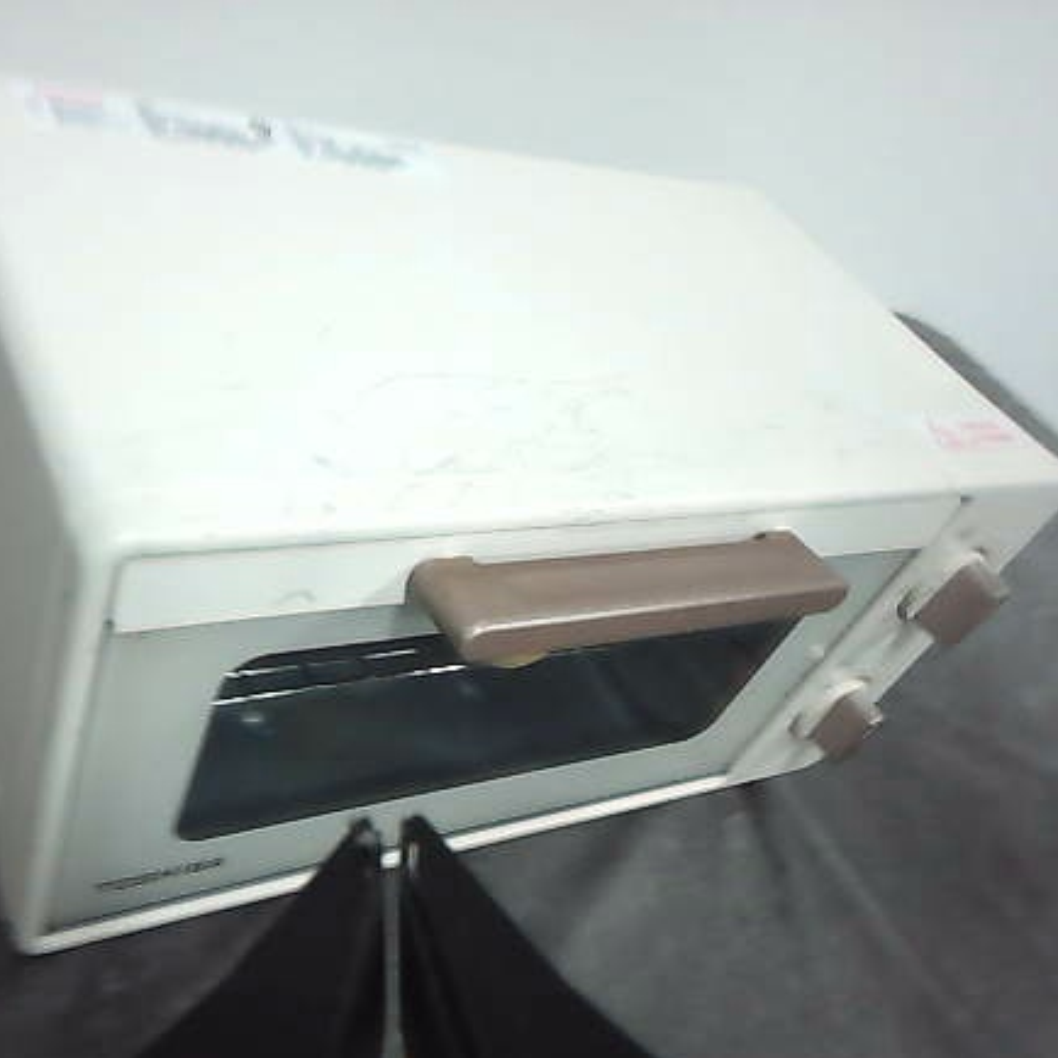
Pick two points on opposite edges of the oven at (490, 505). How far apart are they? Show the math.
True size ≈ 28.0 cm
Endpoints: (402, 142), (568, 824)
Size in the image = √((568 - 402)² + (824 - 142)²) = 702 px
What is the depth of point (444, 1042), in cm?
8.0
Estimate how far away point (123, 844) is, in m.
0.32
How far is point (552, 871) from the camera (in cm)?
46.4
